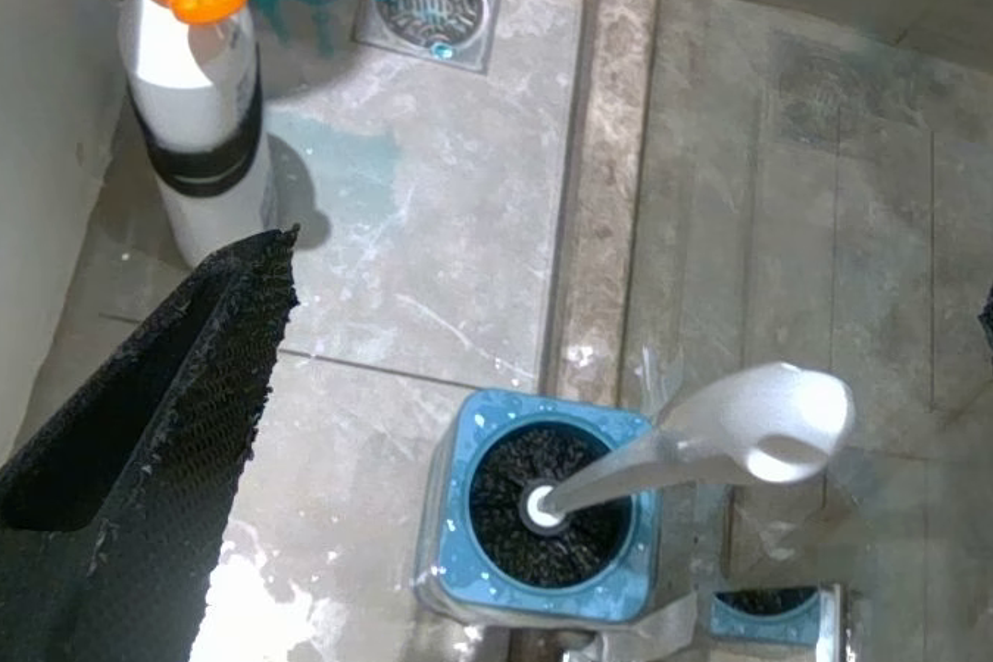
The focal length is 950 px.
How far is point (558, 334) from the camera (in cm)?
62.9
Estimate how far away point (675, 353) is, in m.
0.620
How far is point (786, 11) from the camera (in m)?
0.767
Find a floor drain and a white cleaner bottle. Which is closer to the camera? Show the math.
Floor drain: pixel (424, 19), depth ≈ 71.1 cm
White cleaner bottle: pixel (189, 41), depth ≈ 39.9 cm
Comparison: 39.9 < 71.1
Closer to the camera: white cleaner bottle
